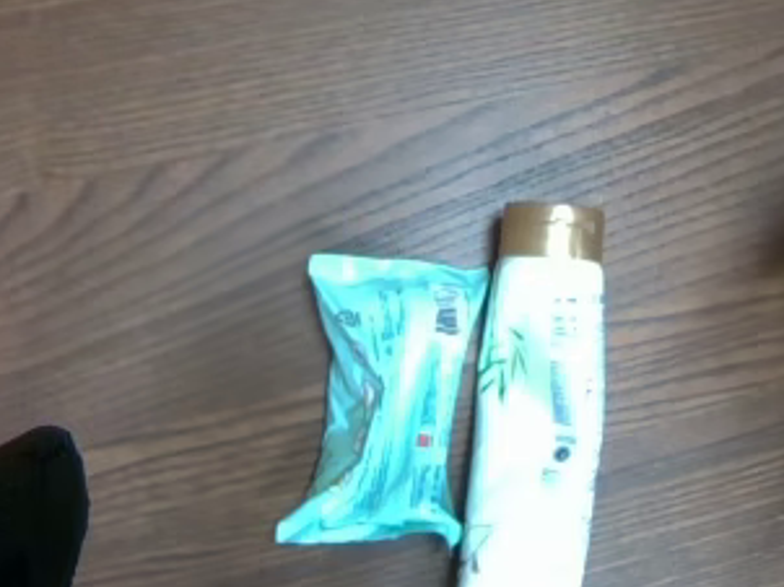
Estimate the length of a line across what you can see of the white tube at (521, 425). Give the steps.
Actual span ≈ 5.5 cm
Edge pixels: (477, 421), (600, 433)
Span in pixels = √((600 − 477)² + (433 − 421)²) = 124 px
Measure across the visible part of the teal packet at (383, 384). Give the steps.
Actual span ≈ 12.0 cm
Edge pixels: (367, 538), (397, 261)
Span in pixels = √((397 − 367)² + (538 − 261)²) = 279 px
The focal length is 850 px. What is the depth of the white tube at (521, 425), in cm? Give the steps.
Distance = focal length × actual span / span in pixels = 850 × 5.5 / 124 = 37.7 cm
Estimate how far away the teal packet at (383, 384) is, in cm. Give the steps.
Distance = focal length × actual span / span in pixels = 850 × 12.0 / 279 = 36.6 cm
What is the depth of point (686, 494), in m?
0.412
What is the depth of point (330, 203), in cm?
41.5
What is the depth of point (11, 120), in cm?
40.1
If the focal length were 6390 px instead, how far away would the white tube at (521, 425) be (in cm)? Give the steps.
Distance = focal length × actual span / span in pixels = 6390 × 5.5 / 124 = 283.4 cm
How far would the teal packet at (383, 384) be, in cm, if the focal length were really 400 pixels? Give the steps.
Distance = focal length × actual span / span in pixels = 400 × 12.0 / 279 = 17.2 cm
